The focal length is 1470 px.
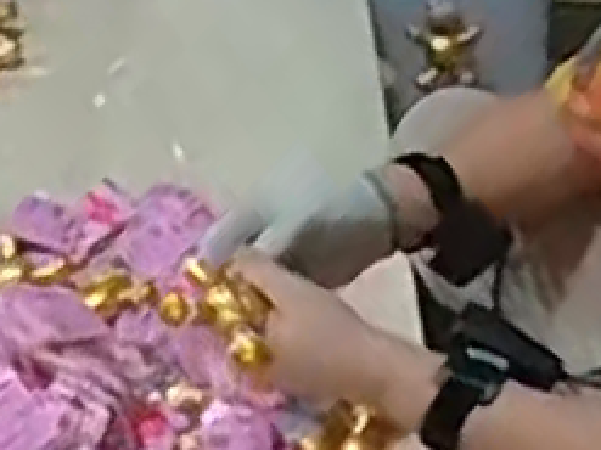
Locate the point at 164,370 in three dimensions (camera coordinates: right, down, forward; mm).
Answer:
(-101, 109, 1098)

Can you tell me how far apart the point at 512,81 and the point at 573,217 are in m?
0.622

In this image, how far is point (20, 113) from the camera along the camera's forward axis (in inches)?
56.01

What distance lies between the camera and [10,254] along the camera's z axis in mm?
1209

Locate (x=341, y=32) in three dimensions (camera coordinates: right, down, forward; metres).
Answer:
(0.041, -0.191, 1.461)

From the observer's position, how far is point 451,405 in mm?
830

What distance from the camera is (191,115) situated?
1.355 meters

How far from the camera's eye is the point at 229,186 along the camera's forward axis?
132.2 centimetres

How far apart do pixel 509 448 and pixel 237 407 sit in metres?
0.227

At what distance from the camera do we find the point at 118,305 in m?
1.144

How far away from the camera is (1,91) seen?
1.439 m

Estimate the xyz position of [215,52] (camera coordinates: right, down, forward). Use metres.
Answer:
(-0.077, -0.157, 1.345)

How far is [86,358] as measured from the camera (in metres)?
1.024

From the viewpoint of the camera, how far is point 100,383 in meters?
1.010

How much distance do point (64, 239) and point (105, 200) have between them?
0.064 m
